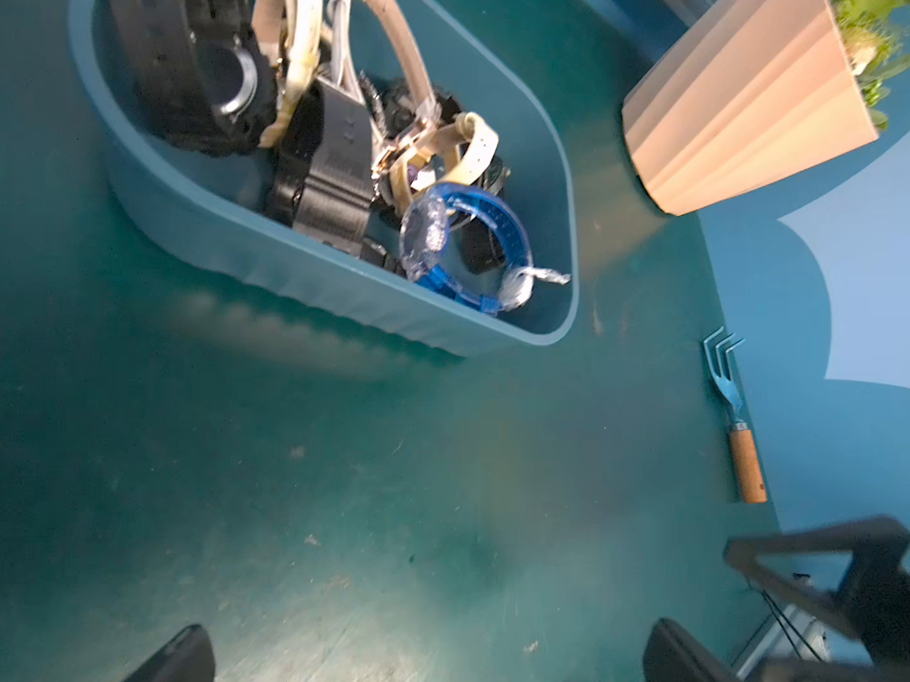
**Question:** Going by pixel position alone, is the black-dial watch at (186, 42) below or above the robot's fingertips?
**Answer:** above

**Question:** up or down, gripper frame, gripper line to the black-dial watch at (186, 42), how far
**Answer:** 11.6 centimeters up

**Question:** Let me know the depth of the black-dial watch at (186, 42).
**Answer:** approx. 14.4 centimeters

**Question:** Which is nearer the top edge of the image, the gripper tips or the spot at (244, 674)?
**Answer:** the gripper tips

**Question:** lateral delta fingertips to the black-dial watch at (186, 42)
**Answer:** 8.2 centimeters left

